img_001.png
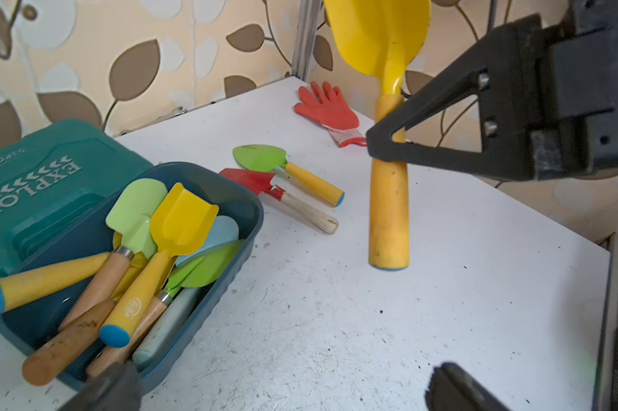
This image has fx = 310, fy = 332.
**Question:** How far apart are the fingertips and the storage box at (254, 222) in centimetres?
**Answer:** 29.1 cm

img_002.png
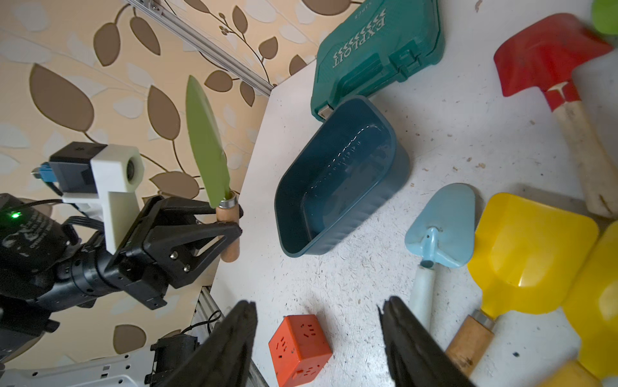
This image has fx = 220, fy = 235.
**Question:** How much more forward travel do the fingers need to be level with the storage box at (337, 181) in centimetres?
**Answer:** 29.9 cm

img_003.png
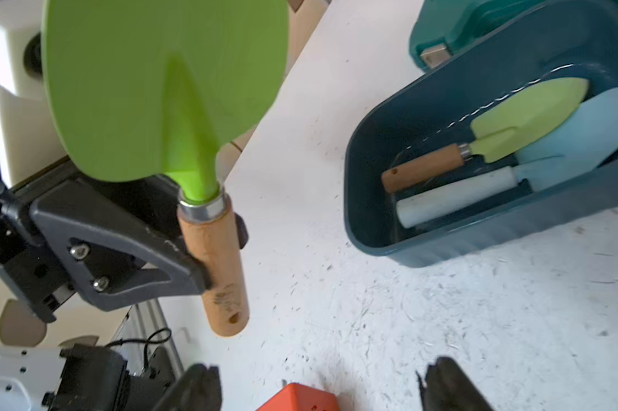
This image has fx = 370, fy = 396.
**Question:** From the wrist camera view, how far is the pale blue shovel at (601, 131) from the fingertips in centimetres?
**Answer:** 27.6 cm

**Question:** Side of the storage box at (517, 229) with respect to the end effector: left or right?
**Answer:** right

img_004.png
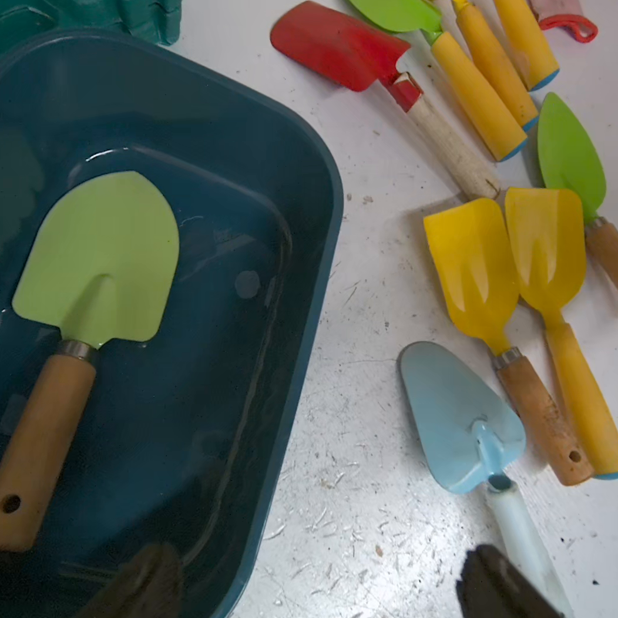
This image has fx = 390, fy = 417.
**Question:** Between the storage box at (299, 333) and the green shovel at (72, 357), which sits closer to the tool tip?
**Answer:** the storage box

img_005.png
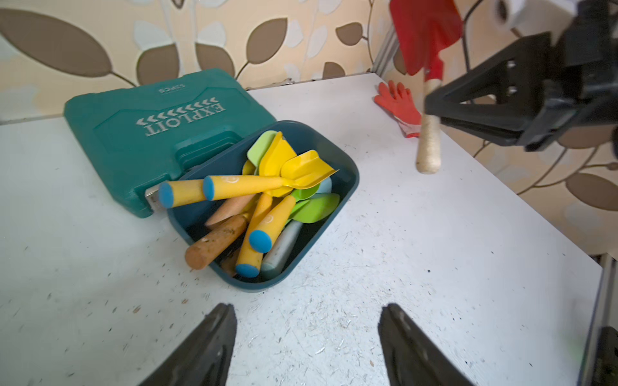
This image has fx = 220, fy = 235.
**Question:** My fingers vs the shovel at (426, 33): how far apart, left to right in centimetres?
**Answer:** right 12.0 cm

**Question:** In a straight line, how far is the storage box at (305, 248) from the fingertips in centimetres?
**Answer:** 14.5 cm

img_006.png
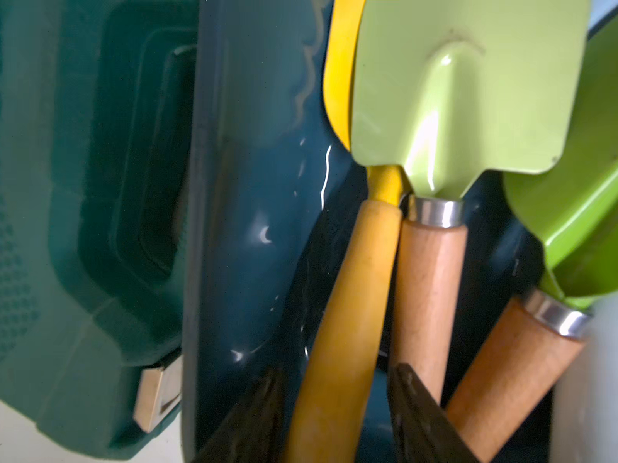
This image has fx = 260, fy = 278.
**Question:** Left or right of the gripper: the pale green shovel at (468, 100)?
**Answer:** right

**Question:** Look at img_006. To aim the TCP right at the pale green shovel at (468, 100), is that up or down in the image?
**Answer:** up

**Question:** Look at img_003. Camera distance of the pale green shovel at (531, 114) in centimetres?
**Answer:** 31.5 cm

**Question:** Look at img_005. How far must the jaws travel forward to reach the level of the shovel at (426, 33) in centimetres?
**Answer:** 19.9 cm

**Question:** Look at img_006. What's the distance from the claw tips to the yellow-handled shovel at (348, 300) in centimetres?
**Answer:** 3.2 cm

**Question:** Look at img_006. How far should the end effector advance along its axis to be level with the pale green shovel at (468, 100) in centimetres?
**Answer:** 3.2 cm

